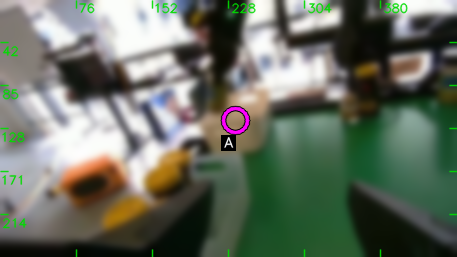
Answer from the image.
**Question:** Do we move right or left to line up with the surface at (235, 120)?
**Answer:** left

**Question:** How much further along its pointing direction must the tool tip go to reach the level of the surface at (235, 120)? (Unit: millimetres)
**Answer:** 425

